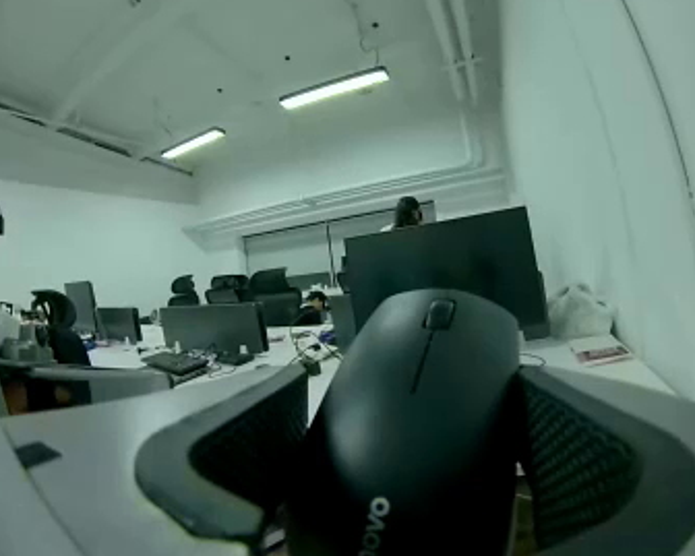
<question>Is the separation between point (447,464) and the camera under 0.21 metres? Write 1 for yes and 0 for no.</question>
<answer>1</answer>
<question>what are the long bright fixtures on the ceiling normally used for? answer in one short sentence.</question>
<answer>they're used to light up the room.</answer>
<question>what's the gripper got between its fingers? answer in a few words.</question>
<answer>a black computer mouse</answer>
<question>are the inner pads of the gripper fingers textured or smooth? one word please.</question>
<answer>textured</answer>
